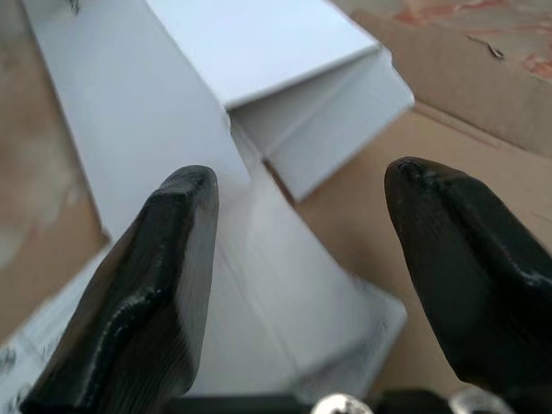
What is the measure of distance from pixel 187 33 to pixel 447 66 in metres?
0.116

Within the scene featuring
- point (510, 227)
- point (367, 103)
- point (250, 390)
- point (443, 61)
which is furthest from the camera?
point (443, 61)

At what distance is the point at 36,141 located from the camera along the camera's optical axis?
0.158m

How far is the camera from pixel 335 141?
11.9 cm

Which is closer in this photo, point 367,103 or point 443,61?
point 367,103

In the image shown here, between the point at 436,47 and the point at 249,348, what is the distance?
0.160 m

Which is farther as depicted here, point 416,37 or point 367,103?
point 416,37

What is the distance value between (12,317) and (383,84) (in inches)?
5.33

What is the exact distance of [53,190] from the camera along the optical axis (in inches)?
5.61

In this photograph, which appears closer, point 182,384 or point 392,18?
point 182,384

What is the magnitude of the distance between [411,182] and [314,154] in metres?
0.043

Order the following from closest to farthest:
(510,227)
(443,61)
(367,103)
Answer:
(510,227), (367,103), (443,61)

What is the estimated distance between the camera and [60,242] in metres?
0.129

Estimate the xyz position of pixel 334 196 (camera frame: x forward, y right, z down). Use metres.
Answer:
(0.122, 0.019, -0.003)

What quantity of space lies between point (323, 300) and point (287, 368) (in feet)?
0.065

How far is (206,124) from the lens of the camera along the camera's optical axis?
0.364 feet

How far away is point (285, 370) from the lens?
9.2 centimetres

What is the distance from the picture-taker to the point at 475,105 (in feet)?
0.500

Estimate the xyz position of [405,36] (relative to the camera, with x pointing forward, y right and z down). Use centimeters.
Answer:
(18.2, 6.2, -8.3)

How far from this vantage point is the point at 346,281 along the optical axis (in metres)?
0.104

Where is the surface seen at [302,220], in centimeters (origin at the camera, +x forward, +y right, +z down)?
(11.5, 0.8, 0.4)

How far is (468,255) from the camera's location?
64 millimetres
